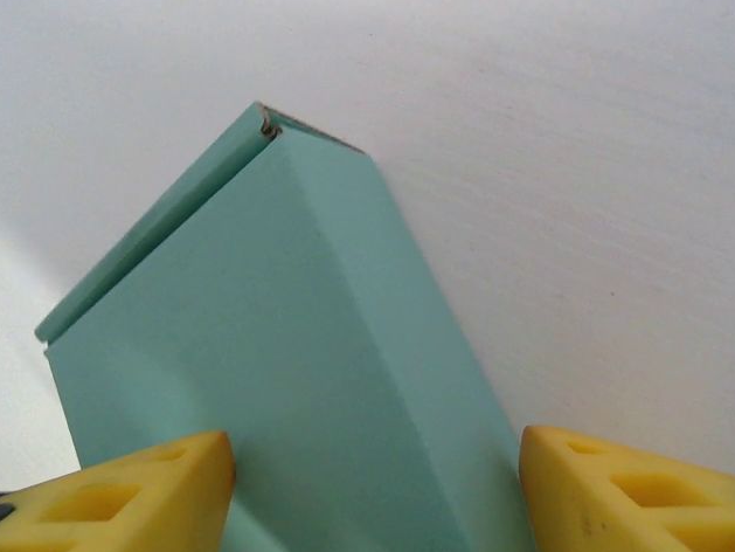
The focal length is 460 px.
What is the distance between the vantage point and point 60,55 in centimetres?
18.9

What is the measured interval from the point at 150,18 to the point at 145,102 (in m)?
0.029

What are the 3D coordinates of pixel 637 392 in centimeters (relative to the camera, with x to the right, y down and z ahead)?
(5.4, 2.3, 9.0)

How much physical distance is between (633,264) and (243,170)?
3.13 inches

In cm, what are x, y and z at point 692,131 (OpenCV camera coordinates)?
(6.1, -2.7, 8.5)

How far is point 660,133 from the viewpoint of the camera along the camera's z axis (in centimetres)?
8.7

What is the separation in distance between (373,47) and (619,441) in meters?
0.108

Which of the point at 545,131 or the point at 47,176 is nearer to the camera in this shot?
the point at 545,131

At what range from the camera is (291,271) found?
8.6cm

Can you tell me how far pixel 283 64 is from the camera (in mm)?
131

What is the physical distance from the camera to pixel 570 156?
95 mm

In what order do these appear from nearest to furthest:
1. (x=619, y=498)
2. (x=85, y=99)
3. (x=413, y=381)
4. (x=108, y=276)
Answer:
(x=619, y=498)
(x=413, y=381)
(x=108, y=276)
(x=85, y=99)

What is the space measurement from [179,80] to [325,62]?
0.060m

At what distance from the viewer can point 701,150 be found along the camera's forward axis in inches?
3.31

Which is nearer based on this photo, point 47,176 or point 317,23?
point 317,23

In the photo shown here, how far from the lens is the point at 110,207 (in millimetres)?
173

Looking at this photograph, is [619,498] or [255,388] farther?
[255,388]

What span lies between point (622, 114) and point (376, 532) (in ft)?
0.305

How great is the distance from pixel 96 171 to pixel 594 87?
0.174m

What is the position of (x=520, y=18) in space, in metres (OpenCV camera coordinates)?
(0.034, -0.057, 0.100)

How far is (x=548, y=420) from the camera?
0.098m

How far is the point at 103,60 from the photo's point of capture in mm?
175

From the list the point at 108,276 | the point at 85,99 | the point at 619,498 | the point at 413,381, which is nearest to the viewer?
the point at 619,498
